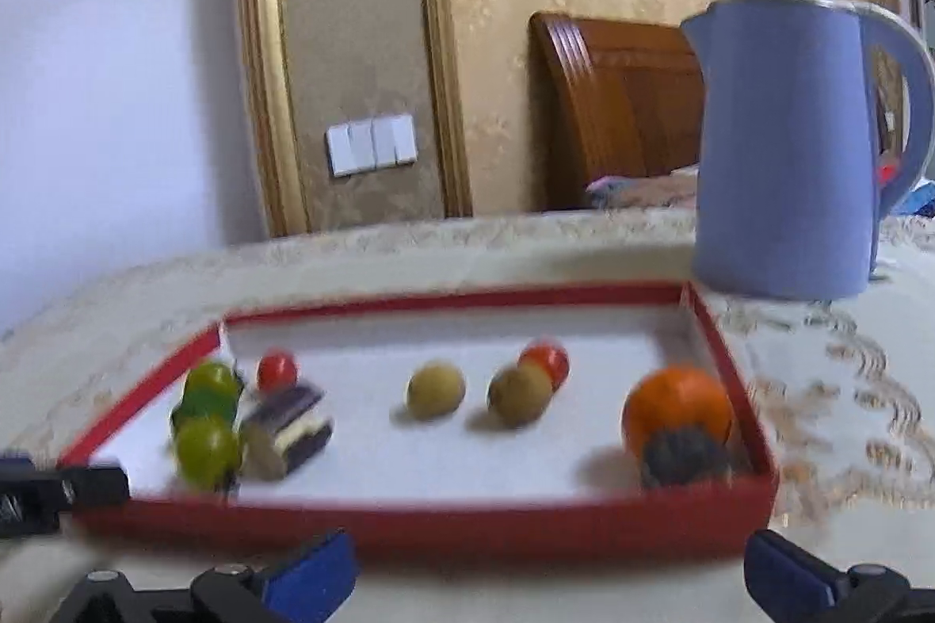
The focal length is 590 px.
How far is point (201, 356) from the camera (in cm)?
34.0
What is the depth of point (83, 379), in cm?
38.5
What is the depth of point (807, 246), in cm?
39.0
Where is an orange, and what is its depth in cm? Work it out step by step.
Position in the image: (677, 405)
Edge pixels: (621, 416), (728, 400)
Size in pixels = sqrt((728 - 621)^2 + (416 - 400)^2) = 108 px
Actual size: about 4.3 cm
Depth = focal length * actual size / size in pixels = 590 * 4.3 / 108 = 23.5 cm
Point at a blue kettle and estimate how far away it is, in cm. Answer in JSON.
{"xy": [795, 150], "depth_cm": 36.7}
